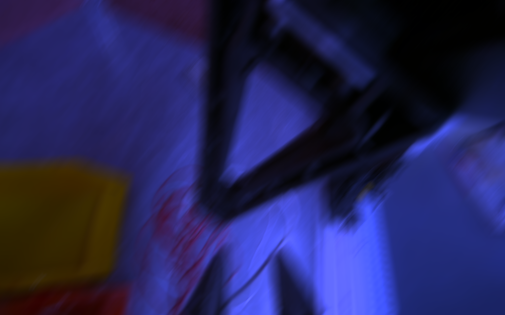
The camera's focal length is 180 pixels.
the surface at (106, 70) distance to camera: 399 millimeters.
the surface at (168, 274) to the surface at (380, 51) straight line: 310 millimeters.
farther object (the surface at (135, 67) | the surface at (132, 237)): The surface at (135, 67).
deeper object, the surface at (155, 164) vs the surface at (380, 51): The surface at (155, 164).
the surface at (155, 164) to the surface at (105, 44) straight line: 349 millimeters.
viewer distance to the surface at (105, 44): 436 millimeters.
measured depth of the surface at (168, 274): 249 millimeters.
